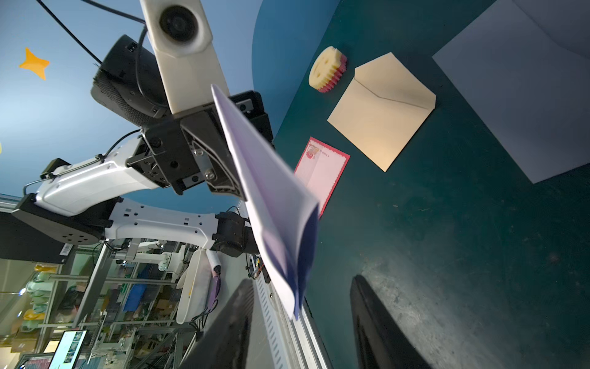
the cream envelope left-right offset:
Right 16.0 cm
gap fingertips the paper near (322, 162):
38.8 cm
end effector to the cream envelope axial:
32.2 cm
